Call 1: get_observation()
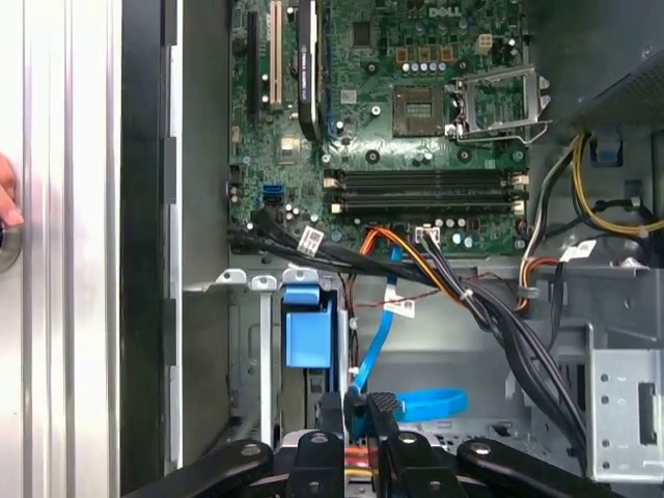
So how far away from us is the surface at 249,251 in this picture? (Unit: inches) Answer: Estimated at 13.4 inches.
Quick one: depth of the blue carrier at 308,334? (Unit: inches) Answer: Maybe 7.8 inches.
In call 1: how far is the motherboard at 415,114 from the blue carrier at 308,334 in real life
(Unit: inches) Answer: Roughly 8.8 inches in a straight line.
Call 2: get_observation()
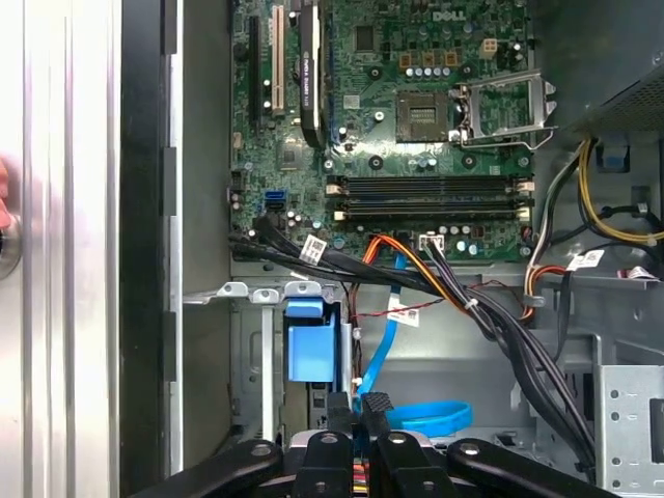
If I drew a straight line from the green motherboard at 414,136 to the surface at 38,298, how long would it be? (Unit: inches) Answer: I get 14.2 inches.
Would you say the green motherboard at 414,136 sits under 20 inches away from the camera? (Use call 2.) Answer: Yes.
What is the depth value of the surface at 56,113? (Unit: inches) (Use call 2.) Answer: That's 14.6 inches.
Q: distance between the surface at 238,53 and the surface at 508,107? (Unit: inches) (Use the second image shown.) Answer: approx 9.0 inches
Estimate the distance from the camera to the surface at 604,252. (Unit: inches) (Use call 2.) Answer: 9.7 inches or so.
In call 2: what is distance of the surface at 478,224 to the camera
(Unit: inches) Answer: Roughly 12.9 inches.
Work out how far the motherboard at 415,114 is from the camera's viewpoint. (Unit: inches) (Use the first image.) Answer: It's roughly 13.3 inches from the lens.
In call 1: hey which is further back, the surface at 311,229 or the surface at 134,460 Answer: The surface at 311,229 is further.
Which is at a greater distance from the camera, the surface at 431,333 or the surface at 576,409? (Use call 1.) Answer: The surface at 431,333 is farther.
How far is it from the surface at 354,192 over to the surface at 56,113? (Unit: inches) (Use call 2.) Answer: Around 11.1 inches.
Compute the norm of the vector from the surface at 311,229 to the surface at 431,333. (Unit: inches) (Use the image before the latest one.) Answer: It's about 6.1 inches.
